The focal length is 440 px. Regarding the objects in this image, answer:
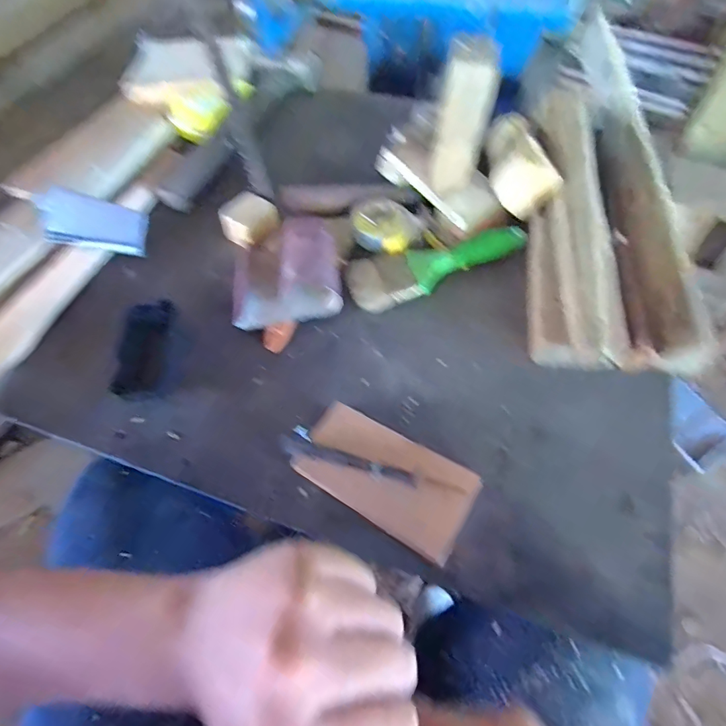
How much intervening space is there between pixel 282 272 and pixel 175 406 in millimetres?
162

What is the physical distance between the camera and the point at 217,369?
0.42 m

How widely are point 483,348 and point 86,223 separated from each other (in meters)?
0.46

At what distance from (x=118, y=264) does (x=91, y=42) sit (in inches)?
58.40

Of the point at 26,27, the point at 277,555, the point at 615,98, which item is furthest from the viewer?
the point at 26,27

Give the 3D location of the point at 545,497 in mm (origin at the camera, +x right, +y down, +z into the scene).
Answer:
(145, 107, 352)

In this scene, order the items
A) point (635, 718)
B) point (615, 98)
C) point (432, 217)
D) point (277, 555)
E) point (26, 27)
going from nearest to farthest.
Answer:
point (277, 555) < point (635, 718) < point (432, 217) < point (615, 98) < point (26, 27)

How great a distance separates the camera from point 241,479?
1.213 feet

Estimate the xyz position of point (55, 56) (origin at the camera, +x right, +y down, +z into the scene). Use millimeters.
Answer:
(-945, -943, 1369)

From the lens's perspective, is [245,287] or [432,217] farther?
[432,217]

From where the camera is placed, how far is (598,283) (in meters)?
0.38

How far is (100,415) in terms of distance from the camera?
39.0 centimetres

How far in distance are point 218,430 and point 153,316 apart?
14.2 cm

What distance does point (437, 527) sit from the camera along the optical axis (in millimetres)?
320

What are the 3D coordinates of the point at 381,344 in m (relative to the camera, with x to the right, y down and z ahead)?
(0.018, -0.018, 0.432)

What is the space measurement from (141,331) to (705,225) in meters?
1.37

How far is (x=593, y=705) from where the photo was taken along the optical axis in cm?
35.8

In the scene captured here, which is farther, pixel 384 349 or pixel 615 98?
pixel 615 98

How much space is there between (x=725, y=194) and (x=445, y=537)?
1.29m

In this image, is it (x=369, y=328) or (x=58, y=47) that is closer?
(x=369, y=328)

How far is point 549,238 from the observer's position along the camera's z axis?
1.443 ft

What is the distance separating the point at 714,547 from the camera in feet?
3.39

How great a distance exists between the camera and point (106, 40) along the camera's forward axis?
151.0 cm
